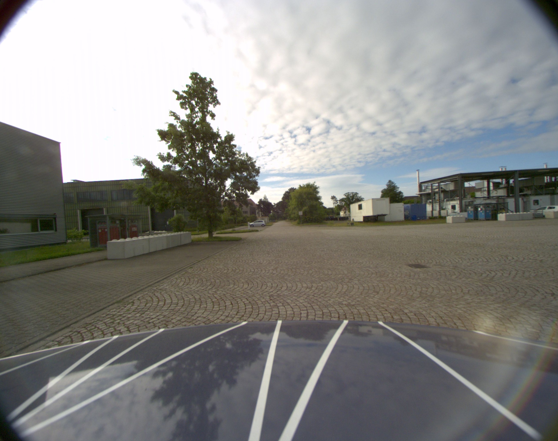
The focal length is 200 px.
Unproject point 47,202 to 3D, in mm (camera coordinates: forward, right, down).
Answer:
(15268, -18088, -1532)

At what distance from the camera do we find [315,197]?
50.3 meters

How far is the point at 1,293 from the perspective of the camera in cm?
514

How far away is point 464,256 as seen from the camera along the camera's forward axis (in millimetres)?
7605

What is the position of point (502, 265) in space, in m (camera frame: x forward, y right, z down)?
(6.12, 6.95, 1.33)

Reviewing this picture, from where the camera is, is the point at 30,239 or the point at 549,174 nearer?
the point at 30,239

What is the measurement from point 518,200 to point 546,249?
35.7 meters

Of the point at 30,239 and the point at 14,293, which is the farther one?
the point at 30,239

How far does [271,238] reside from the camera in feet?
58.0

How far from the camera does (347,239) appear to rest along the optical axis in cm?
1474

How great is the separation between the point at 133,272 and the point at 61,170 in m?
17.2

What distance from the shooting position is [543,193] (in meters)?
31.0

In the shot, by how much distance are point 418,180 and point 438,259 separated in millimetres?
37270

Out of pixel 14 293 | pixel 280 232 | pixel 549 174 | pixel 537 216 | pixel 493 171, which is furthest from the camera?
pixel 549 174

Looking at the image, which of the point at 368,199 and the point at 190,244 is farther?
the point at 368,199

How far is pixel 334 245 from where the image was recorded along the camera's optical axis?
12.0 meters

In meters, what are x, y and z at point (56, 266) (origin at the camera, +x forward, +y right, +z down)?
(8.12, -9.24, 1.79)

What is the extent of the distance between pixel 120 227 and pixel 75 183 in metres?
35.2

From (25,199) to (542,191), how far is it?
6155 cm

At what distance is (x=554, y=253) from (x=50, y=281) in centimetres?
1712

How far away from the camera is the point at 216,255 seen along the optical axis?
9.75m

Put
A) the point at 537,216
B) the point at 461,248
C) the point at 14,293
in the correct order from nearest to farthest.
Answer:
the point at 14,293 < the point at 461,248 < the point at 537,216

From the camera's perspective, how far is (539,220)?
21446 millimetres
